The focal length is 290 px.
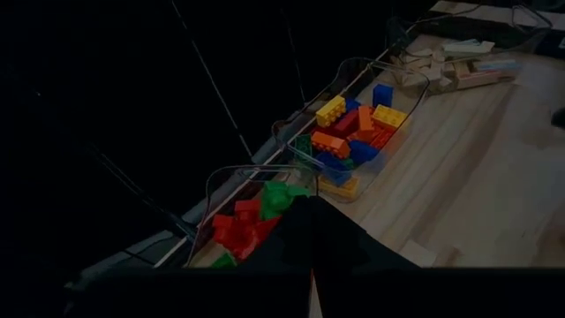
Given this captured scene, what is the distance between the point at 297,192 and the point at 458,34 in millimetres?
621

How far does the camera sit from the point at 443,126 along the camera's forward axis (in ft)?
1.80

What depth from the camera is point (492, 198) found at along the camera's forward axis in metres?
0.44

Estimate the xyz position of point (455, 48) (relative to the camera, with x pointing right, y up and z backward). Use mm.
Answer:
(390, 261, -648)

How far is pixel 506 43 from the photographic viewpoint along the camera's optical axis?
65.6 cm

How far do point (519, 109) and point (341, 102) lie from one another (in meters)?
0.34

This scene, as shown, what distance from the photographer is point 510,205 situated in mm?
429

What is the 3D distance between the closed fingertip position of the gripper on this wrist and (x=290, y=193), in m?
0.33

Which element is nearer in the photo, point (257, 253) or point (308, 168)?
point (257, 253)

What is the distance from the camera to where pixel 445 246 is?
16.12 inches

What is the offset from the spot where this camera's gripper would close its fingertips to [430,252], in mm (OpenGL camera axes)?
(200, -111, -299)

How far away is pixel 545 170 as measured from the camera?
454 millimetres

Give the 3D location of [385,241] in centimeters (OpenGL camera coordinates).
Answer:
(15.3, -12.0, -43.2)

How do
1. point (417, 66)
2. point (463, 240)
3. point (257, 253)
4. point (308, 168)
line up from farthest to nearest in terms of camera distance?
point (417, 66) > point (308, 168) > point (463, 240) > point (257, 253)

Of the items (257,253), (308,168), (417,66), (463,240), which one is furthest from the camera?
(417,66)

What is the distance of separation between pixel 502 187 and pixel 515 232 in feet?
0.26

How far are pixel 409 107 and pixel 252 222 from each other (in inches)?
15.83

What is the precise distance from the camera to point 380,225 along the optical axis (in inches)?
17.66

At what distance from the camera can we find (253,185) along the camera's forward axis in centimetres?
52.2

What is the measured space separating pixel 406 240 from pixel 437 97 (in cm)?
34.0

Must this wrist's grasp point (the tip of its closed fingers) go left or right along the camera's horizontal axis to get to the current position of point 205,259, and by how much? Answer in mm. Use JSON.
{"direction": "left", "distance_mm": 140}

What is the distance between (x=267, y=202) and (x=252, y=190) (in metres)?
0.08

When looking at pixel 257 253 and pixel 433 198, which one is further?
pixel 433 198

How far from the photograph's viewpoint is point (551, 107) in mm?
531

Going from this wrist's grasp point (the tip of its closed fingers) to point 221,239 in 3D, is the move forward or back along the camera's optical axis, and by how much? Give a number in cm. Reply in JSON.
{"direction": "forward", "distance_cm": 31.7}

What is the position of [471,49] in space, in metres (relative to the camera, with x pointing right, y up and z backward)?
(0.421, 0.254, -0.636)

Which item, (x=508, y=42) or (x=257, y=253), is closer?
(x=257, y=253)
